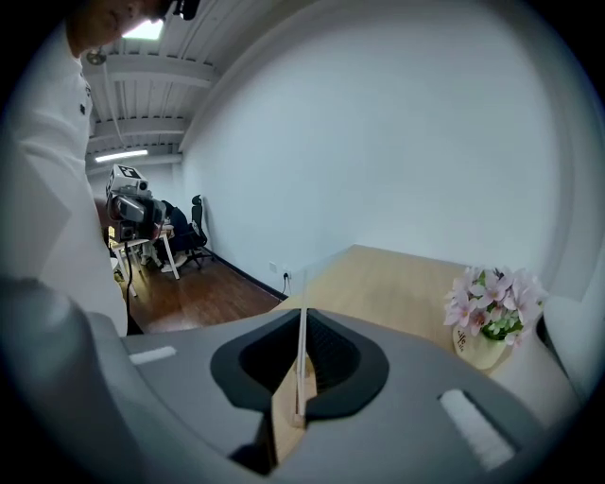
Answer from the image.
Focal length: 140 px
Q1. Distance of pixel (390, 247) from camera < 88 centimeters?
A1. Yes

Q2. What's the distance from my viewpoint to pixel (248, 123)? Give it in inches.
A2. 41.9

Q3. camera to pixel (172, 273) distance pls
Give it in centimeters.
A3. 192.1

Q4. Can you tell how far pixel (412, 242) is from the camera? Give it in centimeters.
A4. 60.3

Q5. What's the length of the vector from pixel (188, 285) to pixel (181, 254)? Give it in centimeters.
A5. 77.8

